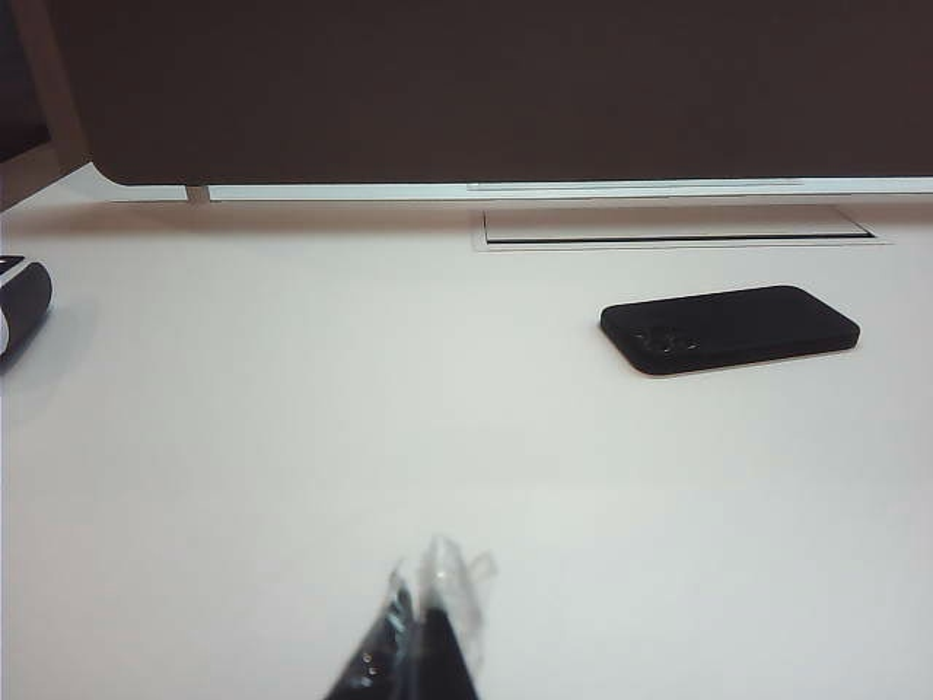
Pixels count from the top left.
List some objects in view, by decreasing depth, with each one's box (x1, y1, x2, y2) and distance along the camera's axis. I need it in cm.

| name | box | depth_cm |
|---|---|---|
| dark brown panel | [50, 0, 933, 184] | 65.8 |
| black smartphone | [601, 286, 860, 375] | 46.0 |
| black and white device | [0, 255, 52, 357] | 45.5 |

